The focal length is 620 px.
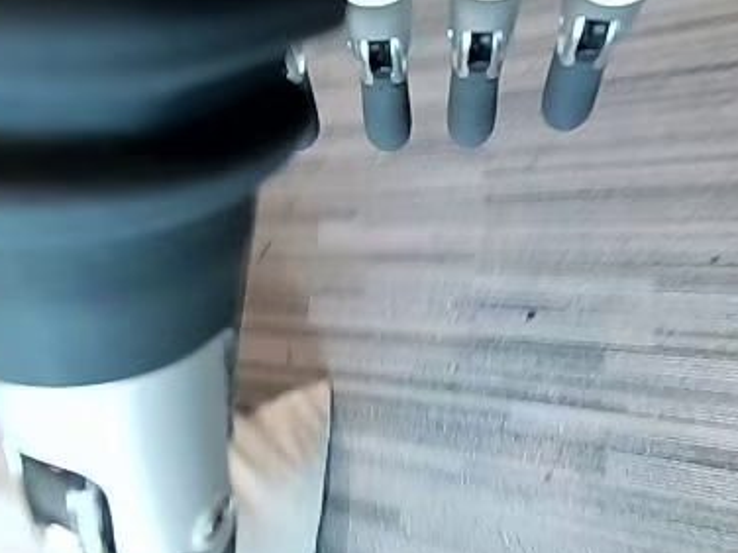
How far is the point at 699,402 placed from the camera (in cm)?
58.3

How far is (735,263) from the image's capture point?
584 millimetres

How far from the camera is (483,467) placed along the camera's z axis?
665 mm

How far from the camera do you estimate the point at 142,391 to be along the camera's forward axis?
74 mm

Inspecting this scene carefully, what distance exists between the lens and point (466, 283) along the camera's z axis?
0.705 metres

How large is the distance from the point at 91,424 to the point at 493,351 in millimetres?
631

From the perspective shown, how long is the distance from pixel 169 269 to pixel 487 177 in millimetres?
682

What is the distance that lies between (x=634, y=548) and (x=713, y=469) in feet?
0.339

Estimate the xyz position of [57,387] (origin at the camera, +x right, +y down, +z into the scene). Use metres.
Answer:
(-0.035, 0.012, 0.068)

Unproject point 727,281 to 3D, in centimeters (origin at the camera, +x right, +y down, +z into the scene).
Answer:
(33.3, 0.5, 58.4)

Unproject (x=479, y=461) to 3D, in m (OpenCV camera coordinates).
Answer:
(0.119, 0.200, 0.669)

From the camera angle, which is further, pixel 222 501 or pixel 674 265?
pixel 674 265

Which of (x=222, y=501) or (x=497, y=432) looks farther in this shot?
(x=497, y=432)

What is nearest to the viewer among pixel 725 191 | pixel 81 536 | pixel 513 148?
pixel 81 536

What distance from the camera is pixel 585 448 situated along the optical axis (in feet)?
2.043

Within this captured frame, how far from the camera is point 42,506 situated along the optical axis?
108 mm

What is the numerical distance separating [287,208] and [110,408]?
2.573 feet

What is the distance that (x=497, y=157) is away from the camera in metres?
0.711

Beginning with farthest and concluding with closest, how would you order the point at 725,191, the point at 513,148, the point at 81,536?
the point at 513,148, the point at 725,191, the point at 81,536

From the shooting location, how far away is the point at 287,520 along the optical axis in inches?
26.76

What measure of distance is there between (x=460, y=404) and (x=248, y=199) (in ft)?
2.117

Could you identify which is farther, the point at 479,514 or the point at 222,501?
the point at 479,514

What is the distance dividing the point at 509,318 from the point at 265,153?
63.6 cm
